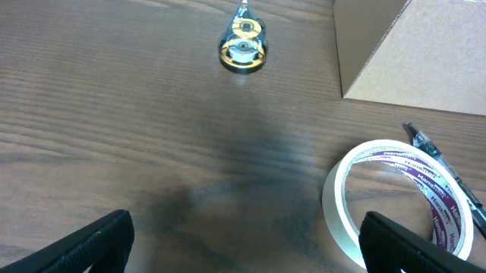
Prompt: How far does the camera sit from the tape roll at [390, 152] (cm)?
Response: 18.2 centimetres.

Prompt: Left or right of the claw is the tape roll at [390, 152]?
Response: Right.

